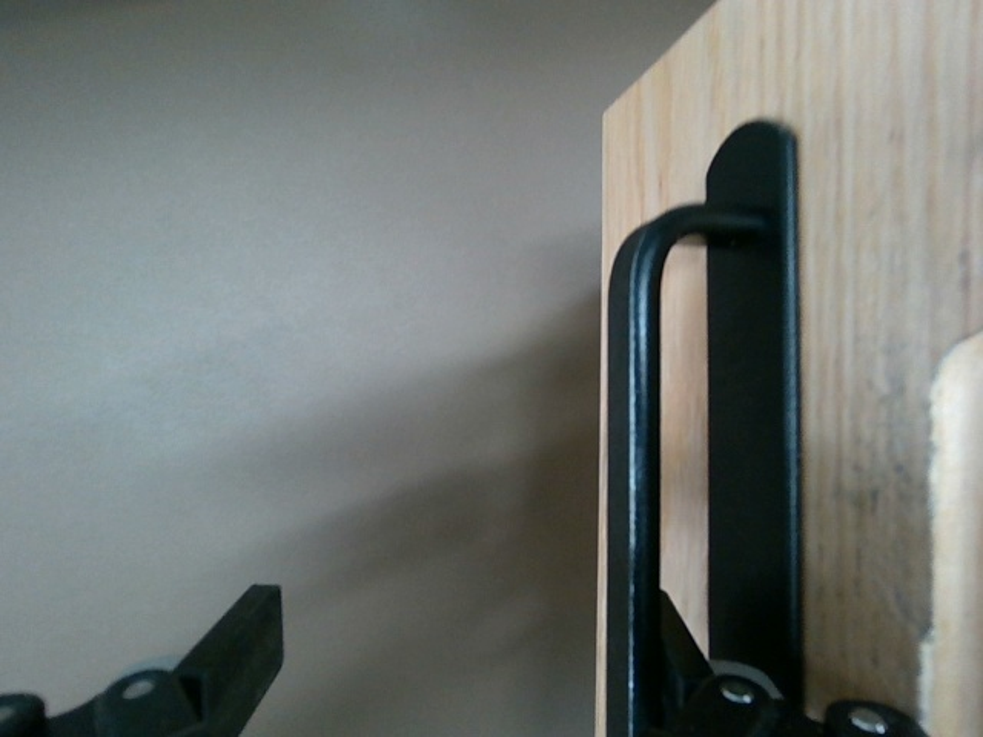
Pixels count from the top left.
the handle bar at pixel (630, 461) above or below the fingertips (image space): above
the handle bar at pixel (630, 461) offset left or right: right 0.041 m
